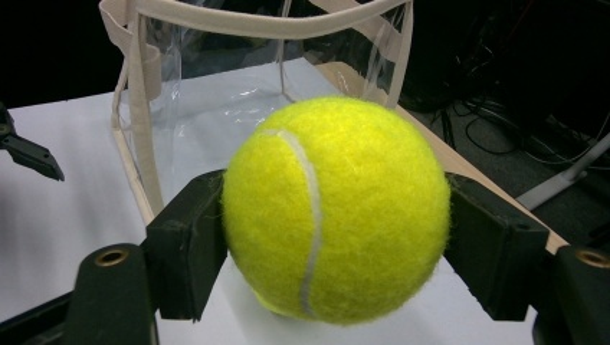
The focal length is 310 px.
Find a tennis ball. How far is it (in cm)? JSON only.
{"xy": [335, 193], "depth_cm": 5.6}
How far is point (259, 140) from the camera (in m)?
0.066
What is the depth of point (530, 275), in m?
0.067
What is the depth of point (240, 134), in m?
0.410
